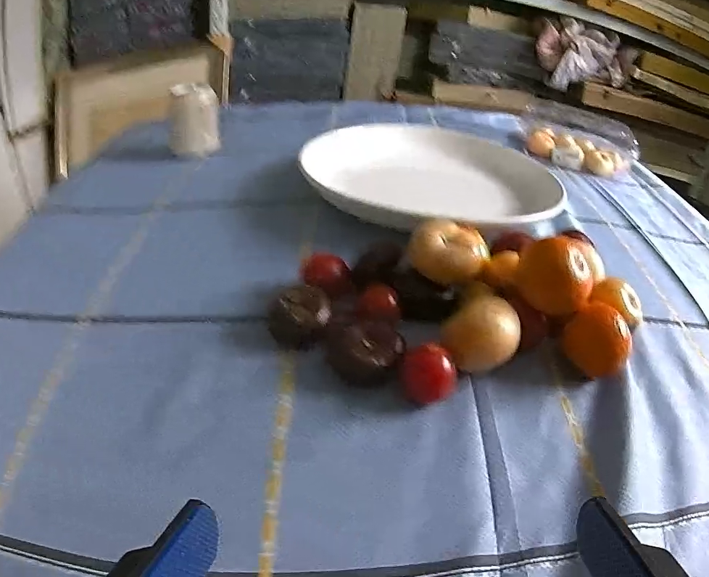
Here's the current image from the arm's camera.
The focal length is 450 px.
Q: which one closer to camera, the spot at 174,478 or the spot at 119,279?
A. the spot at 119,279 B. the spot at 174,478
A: B. the spot at 174,478
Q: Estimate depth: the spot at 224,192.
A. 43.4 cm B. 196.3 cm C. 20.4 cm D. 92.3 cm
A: A. 43.4 cm
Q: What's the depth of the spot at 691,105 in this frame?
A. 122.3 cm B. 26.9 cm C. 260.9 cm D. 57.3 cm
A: A. 122.3 cm
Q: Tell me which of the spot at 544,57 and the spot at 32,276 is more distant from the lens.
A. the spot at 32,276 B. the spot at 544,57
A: B. the spot at 544,57
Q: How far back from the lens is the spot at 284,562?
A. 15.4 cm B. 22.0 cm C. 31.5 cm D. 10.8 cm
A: A. 15.4 cm
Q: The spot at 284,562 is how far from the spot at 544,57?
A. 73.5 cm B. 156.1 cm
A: B. 156.1 cm
